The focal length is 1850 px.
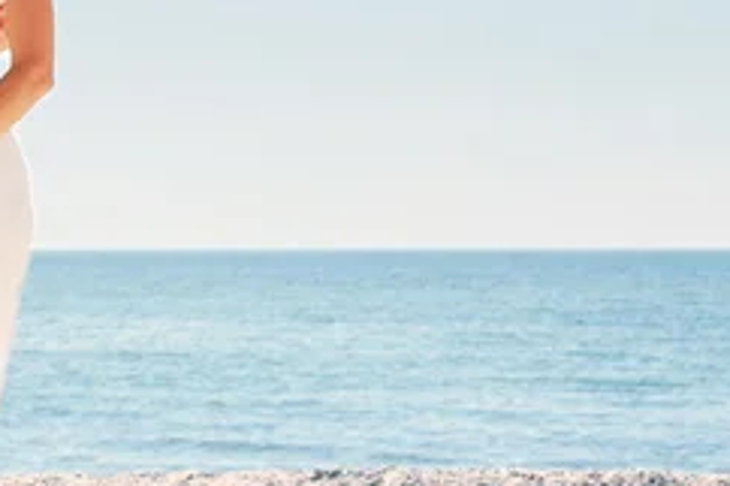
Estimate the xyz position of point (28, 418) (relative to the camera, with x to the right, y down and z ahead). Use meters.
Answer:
(-4.31, 2.24, 23.70)

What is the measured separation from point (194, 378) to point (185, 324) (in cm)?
1770

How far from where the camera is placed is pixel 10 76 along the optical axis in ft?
13.4

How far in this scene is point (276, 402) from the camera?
26.3 m

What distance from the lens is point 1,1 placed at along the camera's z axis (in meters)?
4.15

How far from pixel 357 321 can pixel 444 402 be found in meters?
25.1

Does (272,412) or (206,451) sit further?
(272,412)

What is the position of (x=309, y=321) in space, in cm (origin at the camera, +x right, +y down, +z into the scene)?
(-151, 210, 4997)

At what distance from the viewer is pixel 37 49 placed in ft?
13.5

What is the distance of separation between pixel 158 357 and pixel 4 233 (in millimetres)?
31541

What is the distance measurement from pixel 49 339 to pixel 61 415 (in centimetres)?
1828

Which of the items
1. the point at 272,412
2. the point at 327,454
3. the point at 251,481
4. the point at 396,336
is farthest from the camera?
the point at 396,336

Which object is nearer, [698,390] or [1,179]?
[1,179]

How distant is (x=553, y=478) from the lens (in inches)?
367

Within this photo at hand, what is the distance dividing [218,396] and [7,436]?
631cm

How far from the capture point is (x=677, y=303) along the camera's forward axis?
5938 centimetres

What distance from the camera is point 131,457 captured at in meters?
19.3

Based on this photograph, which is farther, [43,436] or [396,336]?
[396,336]

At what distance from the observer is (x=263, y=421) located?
23540mm

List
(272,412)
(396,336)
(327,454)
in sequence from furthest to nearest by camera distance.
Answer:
(396,336), (272,412), (327,454)

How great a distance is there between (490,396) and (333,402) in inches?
87.7

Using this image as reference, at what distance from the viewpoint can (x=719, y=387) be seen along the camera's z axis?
29.1 meters

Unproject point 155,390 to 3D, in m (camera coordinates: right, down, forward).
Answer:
(-3.21, 2.26, 28.35)
